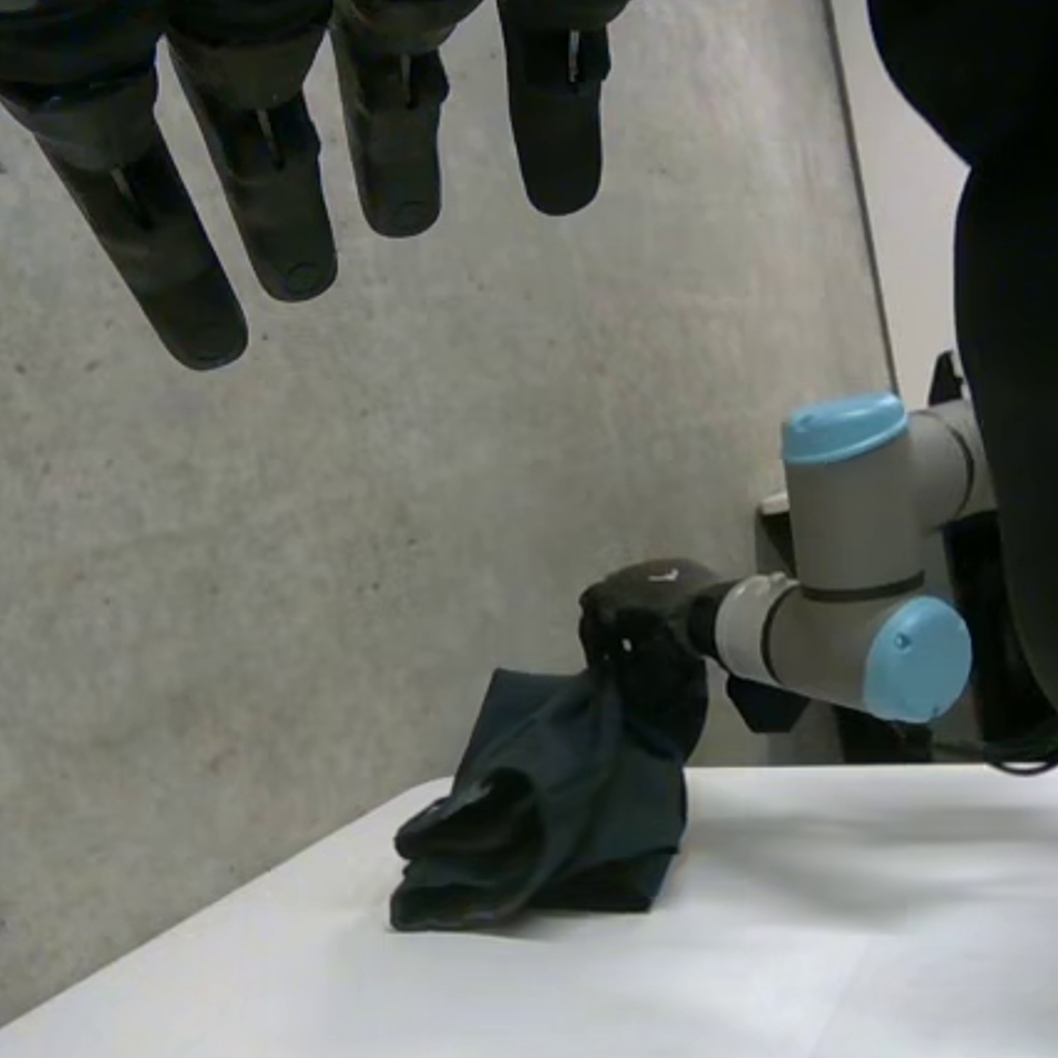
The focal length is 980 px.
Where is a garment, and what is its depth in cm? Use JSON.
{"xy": [537, 815], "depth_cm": 62.2}
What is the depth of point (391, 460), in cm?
103.6
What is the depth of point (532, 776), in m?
0.634
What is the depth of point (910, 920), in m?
0.531
